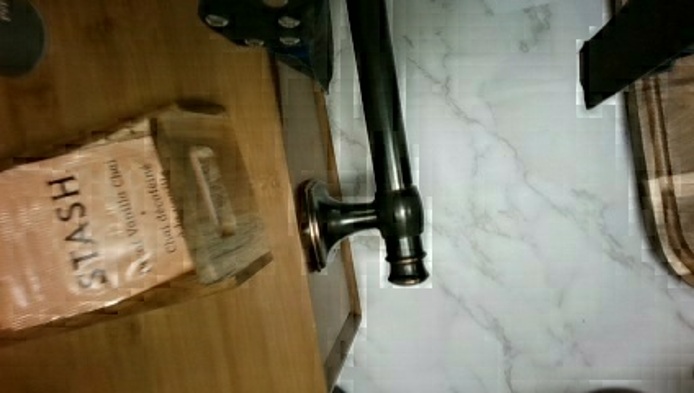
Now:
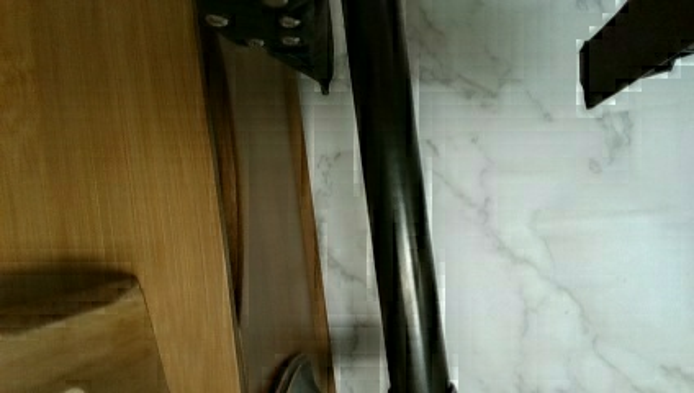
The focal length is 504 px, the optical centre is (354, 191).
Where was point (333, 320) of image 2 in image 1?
[342, 174]
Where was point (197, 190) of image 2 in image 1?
[256, 53]
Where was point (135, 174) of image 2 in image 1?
[218, 45]
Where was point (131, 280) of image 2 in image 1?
[222, 108]
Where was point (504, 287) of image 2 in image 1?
[461, 141]
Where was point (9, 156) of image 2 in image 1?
[141, 39]
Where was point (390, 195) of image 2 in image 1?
[372, 62]
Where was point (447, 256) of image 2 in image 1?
[420, 121]
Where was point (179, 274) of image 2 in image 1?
[249, 103]
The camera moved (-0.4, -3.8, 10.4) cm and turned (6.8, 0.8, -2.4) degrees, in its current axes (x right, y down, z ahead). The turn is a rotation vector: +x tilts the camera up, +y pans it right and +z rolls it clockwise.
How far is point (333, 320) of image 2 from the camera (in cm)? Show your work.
Same point in image 1: (342, 174)
Lens distortion: small
Corrected for the turn = (342, 174) rotated by (-6.8, -0.8, 2.4) degrees = (334, 233)
Parallax in y = 233 - 320 = -87 px
Pixels from centre = 233 - 191 = 42 px
Depth = (focal length · move down - pixels from centre · move ahead) / parallax = (504 · (-3.8) - 42 · 10.4) / (-87) = (-1915.2 - 436.8) / (-87) = -2352 / (-87) = 27.0 cm
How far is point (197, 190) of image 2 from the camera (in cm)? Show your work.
Same point in image 1: (256, 53)
Lens distortion: small
Corrected for the turn = (256, 53) rotated by (-6.8, -0.8, 2.4) degrees = (256, 111)
Parallax in y = 111 - 190 = -79 px
Pixels from centre = 111 - 191 = -80 px
Depth = (focal length · move down - pixels from centre · move ahead) / parallax = (504 · (-3.8) - (-80) · 10.4) / (-79) = (-1915.2 - (-832)) / (-79) = -1083.2 / (-79) = 13.7 cm
